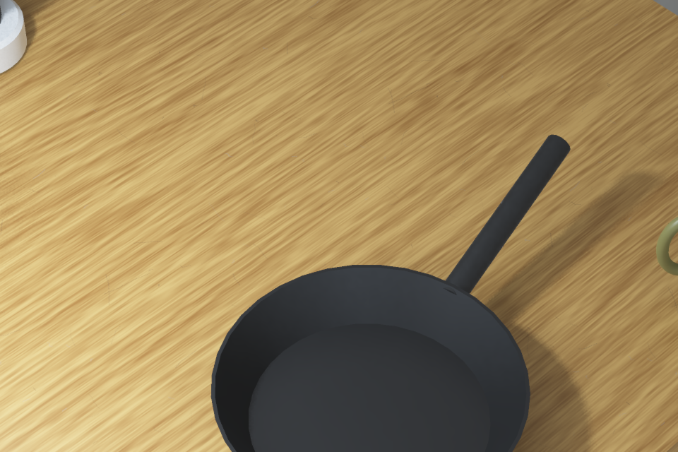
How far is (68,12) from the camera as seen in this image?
5.770 feet

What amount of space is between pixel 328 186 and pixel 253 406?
0.807ft

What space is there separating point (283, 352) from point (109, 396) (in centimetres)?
14.0

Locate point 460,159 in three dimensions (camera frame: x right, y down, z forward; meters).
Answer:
(0.105, -0.058, 1.633)

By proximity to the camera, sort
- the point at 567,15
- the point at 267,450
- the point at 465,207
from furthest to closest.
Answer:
the point at 567,15
the point at 465,207
the point at 267,450

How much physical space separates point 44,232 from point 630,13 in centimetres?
59.3

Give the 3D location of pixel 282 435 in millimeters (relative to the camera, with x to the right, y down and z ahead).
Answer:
(-43, 159, 1428)

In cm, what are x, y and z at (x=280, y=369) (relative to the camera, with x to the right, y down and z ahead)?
(-4.6, 11.2, 147.1)

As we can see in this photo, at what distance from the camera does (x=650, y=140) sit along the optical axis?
5.419 ft

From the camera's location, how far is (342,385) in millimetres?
1460

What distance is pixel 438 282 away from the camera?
4.855ft

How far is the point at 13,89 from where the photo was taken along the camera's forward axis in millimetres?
1688

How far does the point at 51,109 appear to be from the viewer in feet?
5.480

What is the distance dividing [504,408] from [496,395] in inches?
0.73

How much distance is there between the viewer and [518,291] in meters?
1.533

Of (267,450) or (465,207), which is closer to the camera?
(267,450)

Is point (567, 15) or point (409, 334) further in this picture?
point (567, 15)

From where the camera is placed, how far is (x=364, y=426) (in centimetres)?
143.4

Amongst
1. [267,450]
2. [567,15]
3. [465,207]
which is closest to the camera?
[267,450]

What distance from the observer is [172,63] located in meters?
1.712

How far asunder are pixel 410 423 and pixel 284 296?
14.2cm

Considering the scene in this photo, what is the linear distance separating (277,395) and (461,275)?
174 mm

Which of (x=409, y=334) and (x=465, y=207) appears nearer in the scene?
(x=409, y=334)
